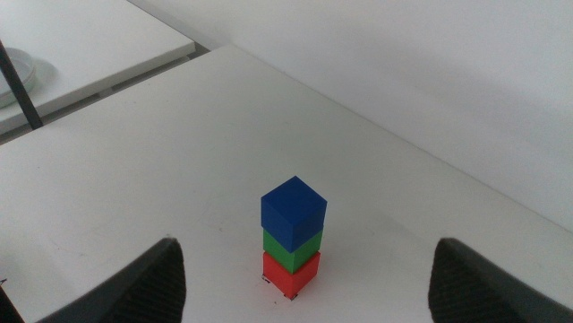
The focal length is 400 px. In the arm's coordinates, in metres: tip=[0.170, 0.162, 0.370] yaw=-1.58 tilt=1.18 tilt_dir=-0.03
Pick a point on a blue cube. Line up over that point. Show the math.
Blue cube: at (293, 205)
Spot straight below the gripper: below the image
Offset right in the image ~ 0.011 m
Offset up in the image ~ 0.205 m
Image right, in the arm's axes = (cos(yaw), sin(yaw)) = (cos(-1.58), sin(-1.58)) = (-0.009, -1.000)
Image up, in the arm's axes = (-sin(yaw), cos(yaw)) = (1.000, -0.009)
Move = offset right * image right + offset up * image up = 0.011 * (-0.009, -1.000) + 0.205 * (1.000, -0.009) = (0.205, -0.013) m
Goal = tip + move = (0.170, 0.162) + (0.205, -0.013) = (0.375, 0.149) m
Length of the move = sqrt(0.205**2 + (-0.013)**2) = 0.205 m
Already lined up (within 0.02 m)? 0.205 >= 0.02, so no
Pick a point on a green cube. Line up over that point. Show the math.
Green cube: at (293, 259)
Spot straight below the gripper: below the image
Offset right in the image ~ 0.016 m
Offset up in the image ~ 0.187 m
Image right, in the arm's axes = (cos(yaw), sin(yaw)) = (cos(-1.58), sin(-1.58)) = (-0.009, -1.000)
Image up, in the arm's axes = (-sin(yaw), cos(yaw)) = (1.000, -0.009)
Move = offset right * image right + offset up * image up = 0.016 * (-0.009, -1.000) + 0.187 * (1.000, -0.009) = (0.187, -0.018) m
Goal = tip + move = (0.170, 0.162) + (0.187, -0.018) = (0.357, 0.144) m
Length of the move = sqrt(0.187**2 + (-0.018)**2) = 0.188 m
Already lined up (within 0.02 m)? 0.188 >= 0.02, so no
